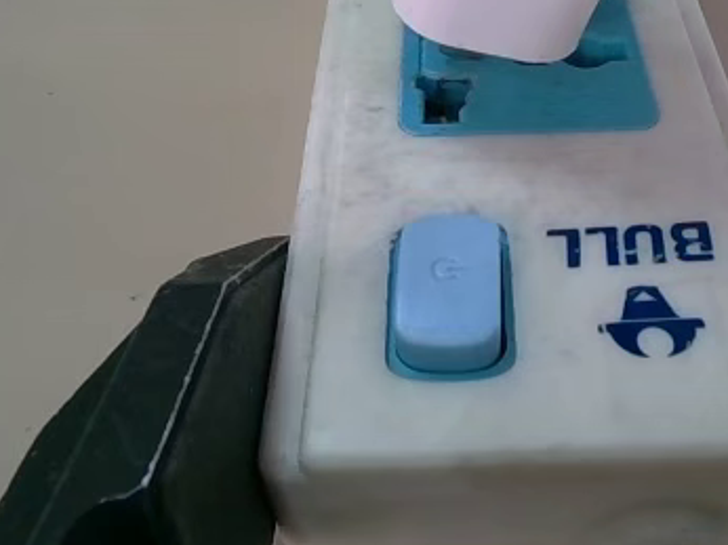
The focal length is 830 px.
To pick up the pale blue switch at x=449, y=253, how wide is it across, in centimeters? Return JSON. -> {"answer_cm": 1.0}
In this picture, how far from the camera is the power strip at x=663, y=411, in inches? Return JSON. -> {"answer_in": 2.9}
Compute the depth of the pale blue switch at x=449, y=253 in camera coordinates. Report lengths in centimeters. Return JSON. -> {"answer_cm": 8.4}
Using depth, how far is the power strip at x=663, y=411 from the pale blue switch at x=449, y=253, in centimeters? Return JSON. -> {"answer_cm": 2.5}
